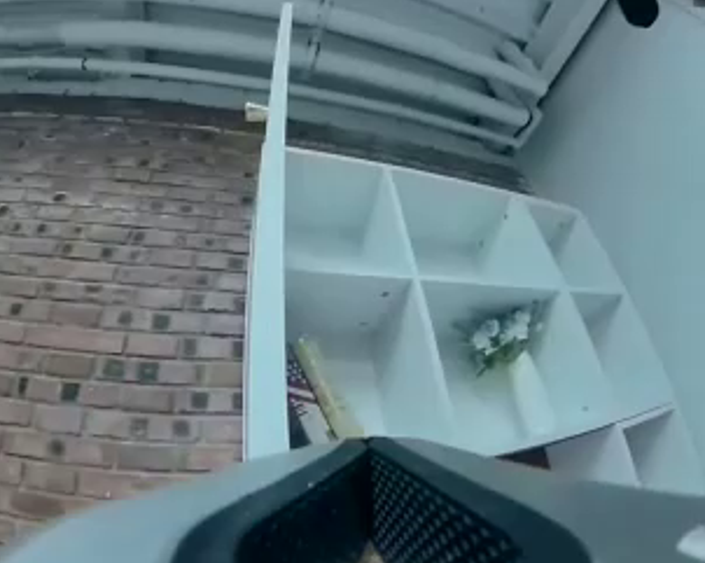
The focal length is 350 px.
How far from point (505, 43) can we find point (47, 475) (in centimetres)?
223.4

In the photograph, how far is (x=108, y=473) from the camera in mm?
546

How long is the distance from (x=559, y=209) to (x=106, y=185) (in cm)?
136.7

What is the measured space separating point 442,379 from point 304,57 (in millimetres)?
1118

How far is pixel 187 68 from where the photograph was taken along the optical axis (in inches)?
41.88

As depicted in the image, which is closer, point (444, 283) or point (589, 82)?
point (444, 283)

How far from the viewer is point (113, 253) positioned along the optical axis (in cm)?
79.1

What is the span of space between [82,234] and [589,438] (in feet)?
4.311

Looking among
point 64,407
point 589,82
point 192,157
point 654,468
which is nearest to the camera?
point 64,407

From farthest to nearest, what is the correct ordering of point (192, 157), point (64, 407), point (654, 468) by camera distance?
1. point (192, 157)
2. point (654, 468)
3. point (64, 407)

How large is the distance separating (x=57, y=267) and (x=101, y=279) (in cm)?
12.7

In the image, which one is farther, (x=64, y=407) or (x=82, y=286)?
(x=82, y=286)

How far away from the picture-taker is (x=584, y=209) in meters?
1.332

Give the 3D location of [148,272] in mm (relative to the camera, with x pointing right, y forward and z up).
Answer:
(-504, 798, 21)

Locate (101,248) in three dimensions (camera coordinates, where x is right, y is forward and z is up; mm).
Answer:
(-642, 786, 80)

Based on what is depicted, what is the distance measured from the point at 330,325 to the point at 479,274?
1.800 feet

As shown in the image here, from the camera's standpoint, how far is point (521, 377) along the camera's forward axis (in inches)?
28.96

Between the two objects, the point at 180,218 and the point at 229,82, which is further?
the point at 229,82

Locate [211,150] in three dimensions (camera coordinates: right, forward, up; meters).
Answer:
(-0.476, 1.093, 0.439)

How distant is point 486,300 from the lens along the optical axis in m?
0.748

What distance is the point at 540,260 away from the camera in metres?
0.840

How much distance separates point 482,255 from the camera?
1043mm

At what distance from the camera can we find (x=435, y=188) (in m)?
0.870
